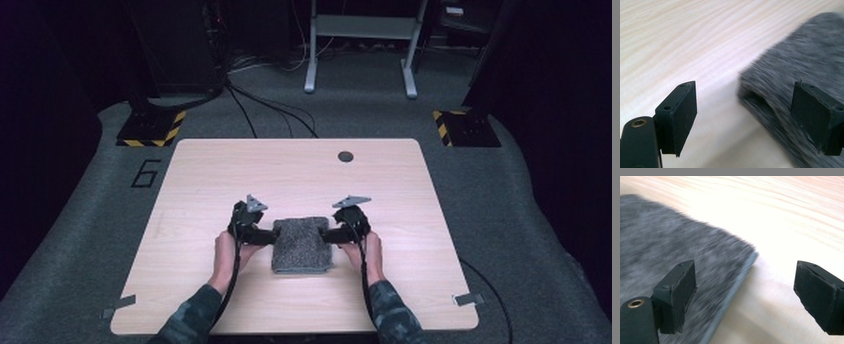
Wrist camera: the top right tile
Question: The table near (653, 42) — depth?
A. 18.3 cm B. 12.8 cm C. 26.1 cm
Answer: A

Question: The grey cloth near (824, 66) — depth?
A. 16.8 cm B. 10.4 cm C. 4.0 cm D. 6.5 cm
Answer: A

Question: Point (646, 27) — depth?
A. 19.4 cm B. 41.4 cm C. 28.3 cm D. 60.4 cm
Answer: A

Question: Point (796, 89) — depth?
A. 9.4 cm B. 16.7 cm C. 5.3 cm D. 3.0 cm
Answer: A

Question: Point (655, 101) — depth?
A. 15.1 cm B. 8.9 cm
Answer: A

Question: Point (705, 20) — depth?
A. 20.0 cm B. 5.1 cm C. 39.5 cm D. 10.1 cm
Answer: A

